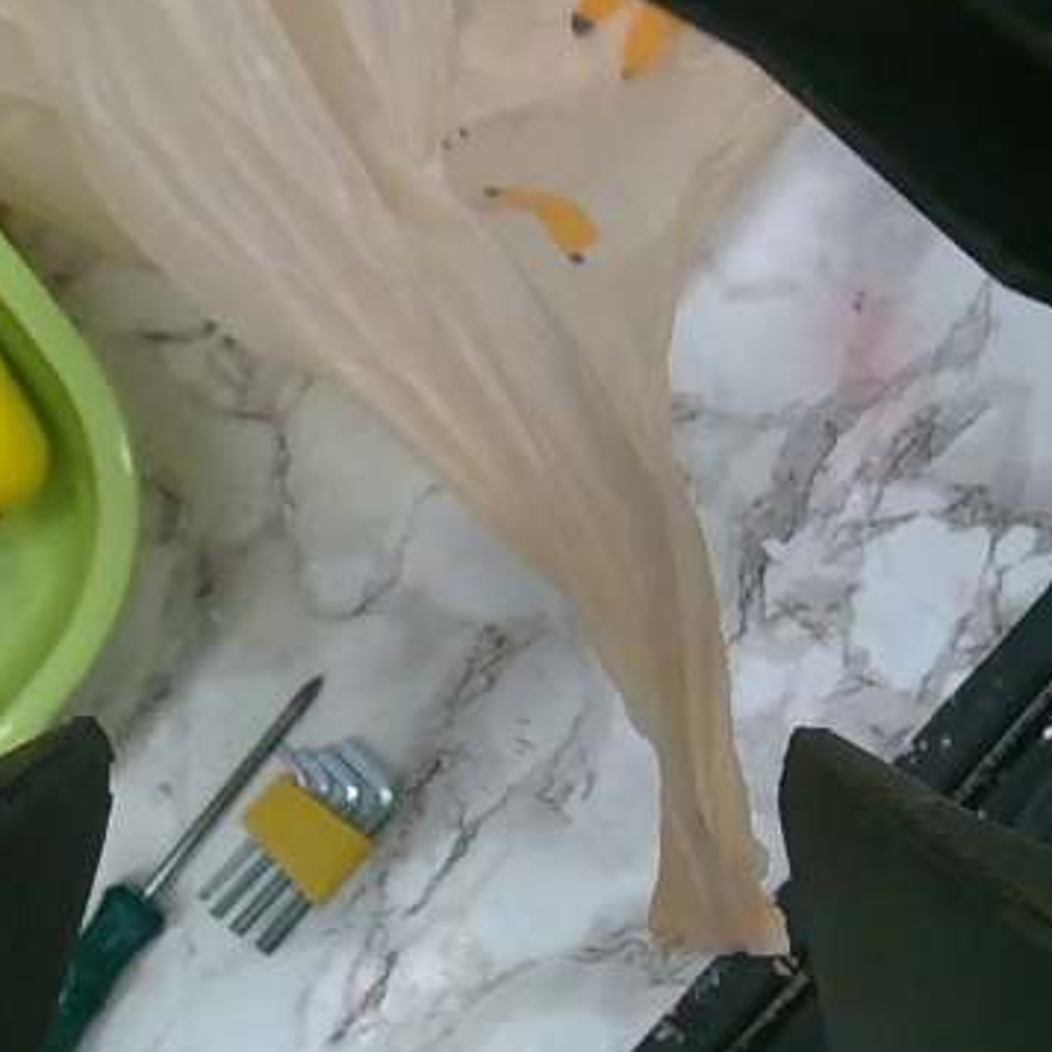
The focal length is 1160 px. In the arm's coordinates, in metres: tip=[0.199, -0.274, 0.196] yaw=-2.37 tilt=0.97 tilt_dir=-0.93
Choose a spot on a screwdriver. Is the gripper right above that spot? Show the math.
Screwdriver: pixel (172, 861)
Going straight down, the gripper lands at: (358, 731)
Gap right in the picture ~ -0.050 m
Gap up in the picture ~ -0.035 m
Picture right, in the arm's axes = (cos(yaw), sin(yaw)) = (cos(-2.37), sin(-2.37)) = (-0.717, -0.697)
Picture up, in the arm's axes = (-sin(yaw), cos(yaw)) = (0.697, -0.717)
Move = gap right * picture right + gap up * picture up = -0.050 * (-0.717, -0.697) + (-0.035) * (0.697, -0.717) = (0.011, 0.060) m
Target = tip + move = (0.199, -0.274) + (0.011, 0.060) = (0.210, -0.214) m
Distance to move = sqrt(0.011**2 + 0.060**2) = 0.061 m
Lined up (within 0.02 m)? 0.061 >= 0.02, so no
